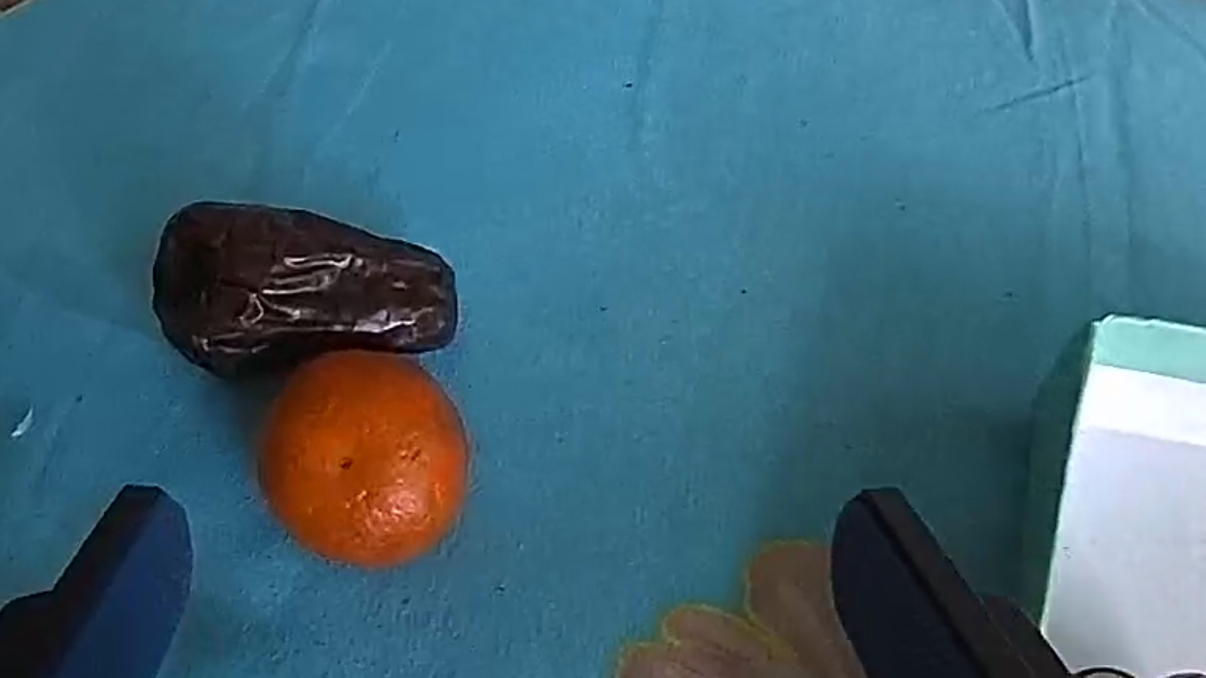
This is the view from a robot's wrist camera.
<question>Jaw opening for the orange fruit near (363, 456) (cm)?</question>
<answer>Probably around 3.4 centimetres.</answer>
